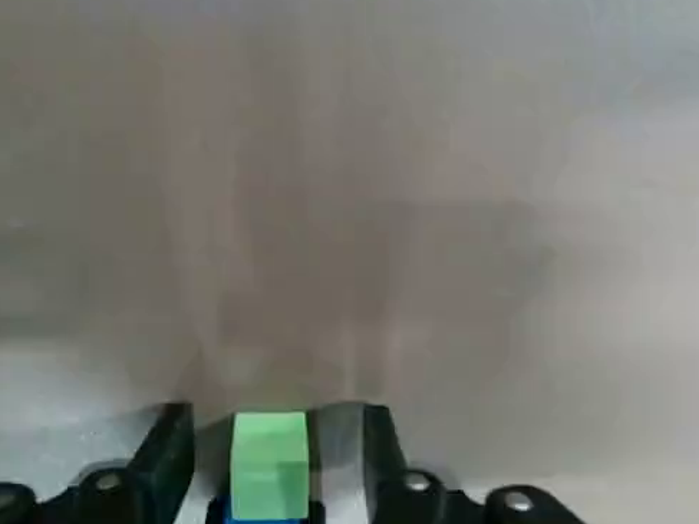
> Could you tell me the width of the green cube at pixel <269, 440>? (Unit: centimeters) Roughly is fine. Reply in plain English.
A grasp on the green cube at pixel <269, 440> requires a jaw opening of about 2 cm.
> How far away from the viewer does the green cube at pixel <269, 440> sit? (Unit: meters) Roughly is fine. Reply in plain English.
From the lens, the green cube at pixel <269, 440> is about 0.14 m away.
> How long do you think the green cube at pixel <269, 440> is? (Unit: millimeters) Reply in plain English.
The physical length of the green cube at pixel <269, 440> comes to roughly 27 mm.
